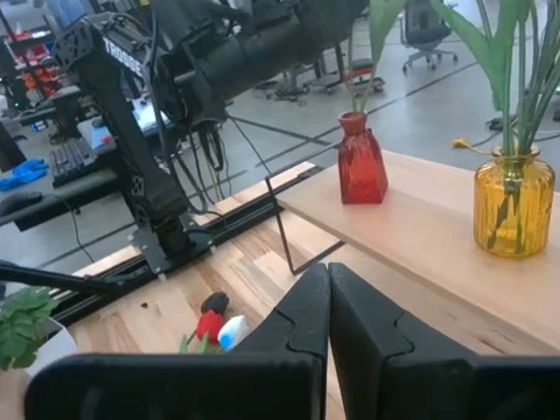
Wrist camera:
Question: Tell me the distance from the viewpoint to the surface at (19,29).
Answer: ~3.91 m

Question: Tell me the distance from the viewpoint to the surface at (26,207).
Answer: ~1.07 m

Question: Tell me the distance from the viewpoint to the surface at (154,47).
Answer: ~0.41 m

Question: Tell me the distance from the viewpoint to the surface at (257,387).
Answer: ~0.04 m

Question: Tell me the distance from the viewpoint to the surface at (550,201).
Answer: ~0.32 m

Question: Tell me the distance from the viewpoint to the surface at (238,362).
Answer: ~0.04 m

